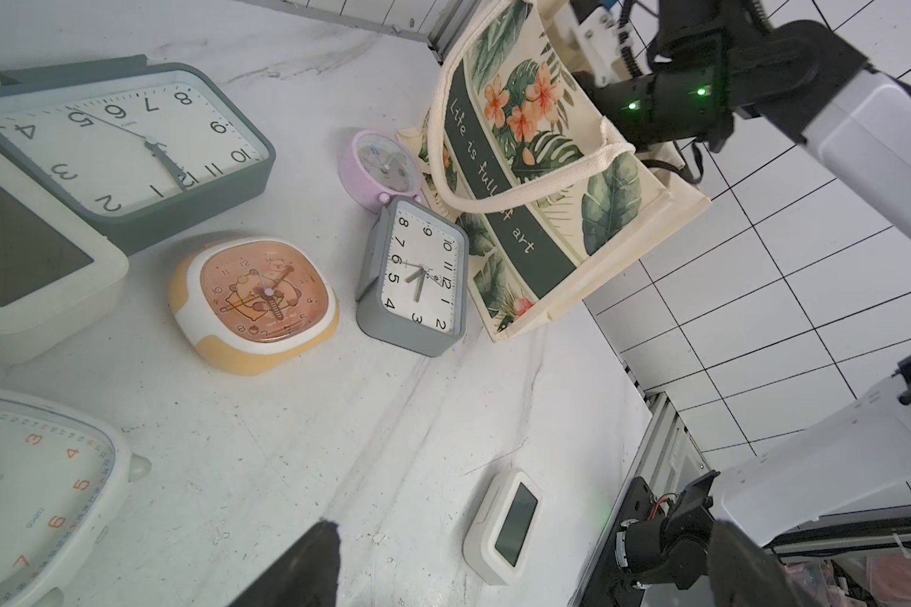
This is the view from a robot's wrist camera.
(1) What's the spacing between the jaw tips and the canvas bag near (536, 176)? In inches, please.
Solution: 13.3
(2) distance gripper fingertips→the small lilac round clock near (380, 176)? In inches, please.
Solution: 16.1
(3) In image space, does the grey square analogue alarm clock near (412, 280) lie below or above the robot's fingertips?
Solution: above
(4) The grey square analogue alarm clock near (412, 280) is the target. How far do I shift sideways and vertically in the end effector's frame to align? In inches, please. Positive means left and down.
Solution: 3.9, 2.6
